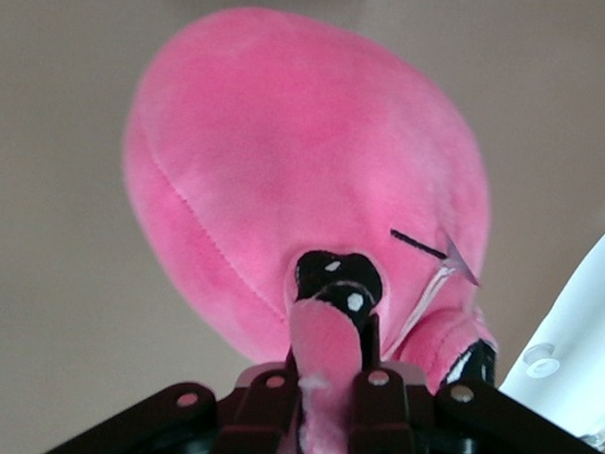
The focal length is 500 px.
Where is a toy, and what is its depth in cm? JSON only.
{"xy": [307, 176], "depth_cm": 18.6}
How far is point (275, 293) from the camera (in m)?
0.172
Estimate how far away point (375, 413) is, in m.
0.101
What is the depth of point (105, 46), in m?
0.449
